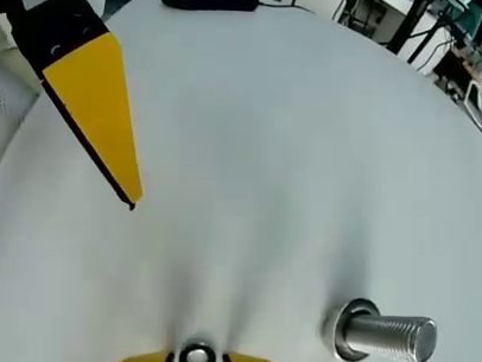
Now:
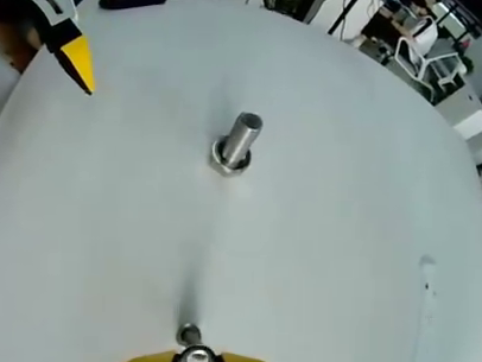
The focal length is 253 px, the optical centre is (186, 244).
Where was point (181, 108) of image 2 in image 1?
[292, 217]
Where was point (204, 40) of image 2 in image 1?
[320, 80]
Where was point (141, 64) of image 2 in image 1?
[228, 108]
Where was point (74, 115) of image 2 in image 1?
[104, 197]
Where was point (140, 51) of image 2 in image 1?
[225, 82]
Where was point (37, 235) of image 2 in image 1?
out of view
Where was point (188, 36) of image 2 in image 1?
[296, 67]
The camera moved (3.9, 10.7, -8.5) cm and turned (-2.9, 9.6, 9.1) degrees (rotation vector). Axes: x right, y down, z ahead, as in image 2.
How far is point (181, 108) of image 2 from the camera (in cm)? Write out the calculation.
Same point in image 1: (292, 217)
Lens distortion: too large to triangulate
Estimated depth ≈ 22.8 cm
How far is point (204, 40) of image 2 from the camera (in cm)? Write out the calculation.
Same point in image 1: (320, 80)
Lens distortion: too large to triangulate
Estimated depth ≈ 25.5 cm
